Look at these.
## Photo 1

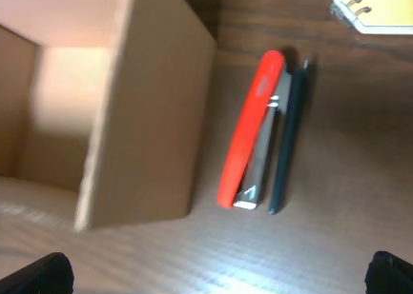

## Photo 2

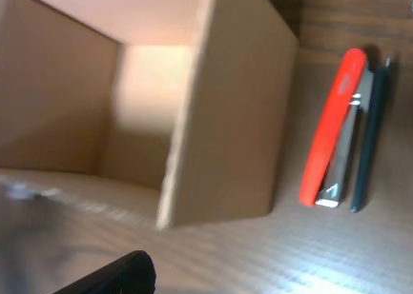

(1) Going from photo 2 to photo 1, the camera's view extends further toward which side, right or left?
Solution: right
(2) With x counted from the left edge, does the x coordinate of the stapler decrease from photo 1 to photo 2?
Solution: no
